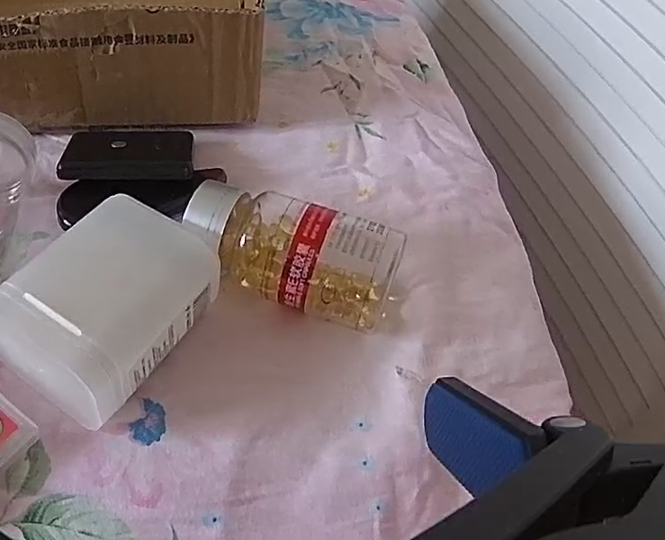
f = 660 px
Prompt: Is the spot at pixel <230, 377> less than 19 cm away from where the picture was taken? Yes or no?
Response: no

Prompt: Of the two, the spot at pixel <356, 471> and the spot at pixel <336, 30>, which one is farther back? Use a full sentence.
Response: Comparing the spot at pixel <356, 471> with the spot at pixel <336, 30>, the object at greater depth is the spot at pixel <336, 30>.

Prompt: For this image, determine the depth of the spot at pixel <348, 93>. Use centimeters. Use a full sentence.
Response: Measured from the camera, the spot at pixel <348, 93> is 41.5 cm away.

